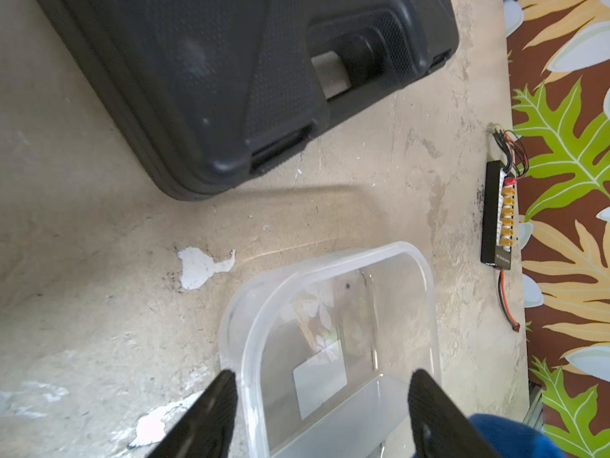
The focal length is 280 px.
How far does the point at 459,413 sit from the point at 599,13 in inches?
26.51

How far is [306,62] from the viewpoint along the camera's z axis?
0.389ft

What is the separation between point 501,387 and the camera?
16.03 inches

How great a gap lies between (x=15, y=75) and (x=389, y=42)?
186 millimetres

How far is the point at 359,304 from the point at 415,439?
0.456 ft

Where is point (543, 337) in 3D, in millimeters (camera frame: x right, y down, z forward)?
(485, 206, 526)

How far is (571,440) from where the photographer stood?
503 mm

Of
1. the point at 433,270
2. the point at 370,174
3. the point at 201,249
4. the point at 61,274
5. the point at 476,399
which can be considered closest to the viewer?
the point at 61,274

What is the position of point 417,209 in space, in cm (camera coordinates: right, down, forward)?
(11.8, -1.9, 28.1)

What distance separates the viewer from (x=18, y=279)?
0.384ft

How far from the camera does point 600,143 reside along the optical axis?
1.411 feet

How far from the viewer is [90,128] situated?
0.131 metres

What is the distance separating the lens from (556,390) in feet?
1.693

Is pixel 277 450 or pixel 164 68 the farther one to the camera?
pixel 277 450

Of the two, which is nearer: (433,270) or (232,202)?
(232,202)

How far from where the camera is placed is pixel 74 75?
12.8cm

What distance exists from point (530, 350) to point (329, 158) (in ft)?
2.083
